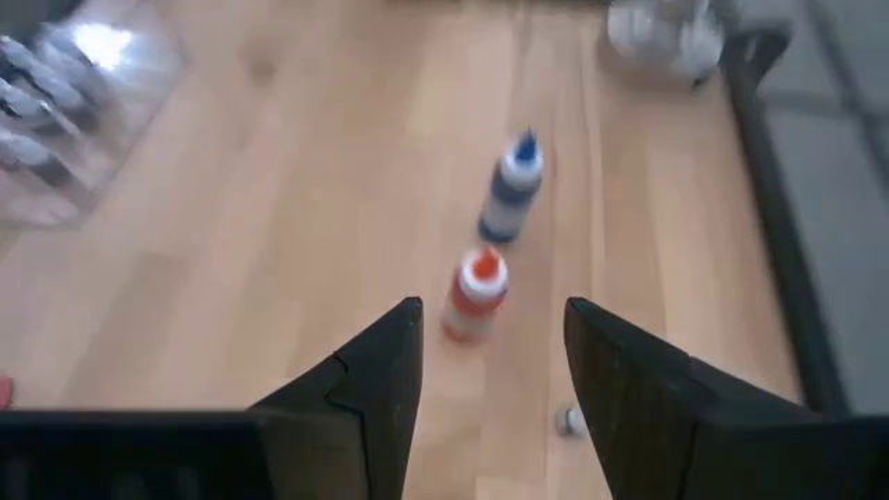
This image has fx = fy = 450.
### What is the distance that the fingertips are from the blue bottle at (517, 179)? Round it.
I'd put it at 21 cm.

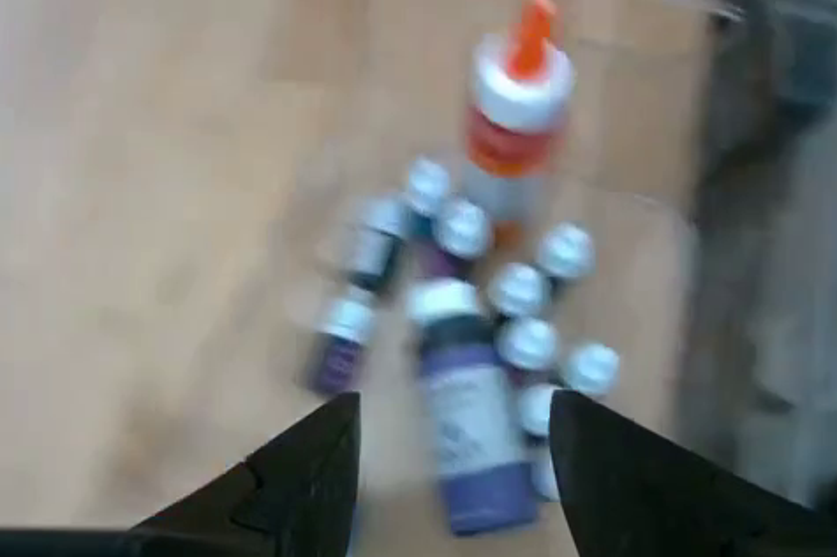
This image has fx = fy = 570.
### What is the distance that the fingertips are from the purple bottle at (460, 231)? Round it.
I'd put it at 13 cm.

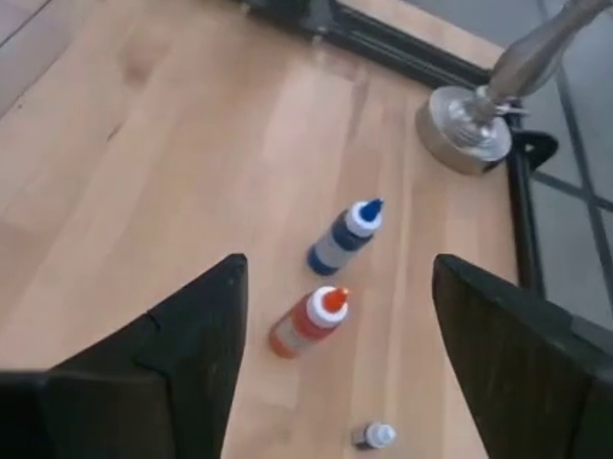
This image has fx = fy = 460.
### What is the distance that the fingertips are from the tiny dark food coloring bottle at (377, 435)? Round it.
I'd put it at 30 cm.

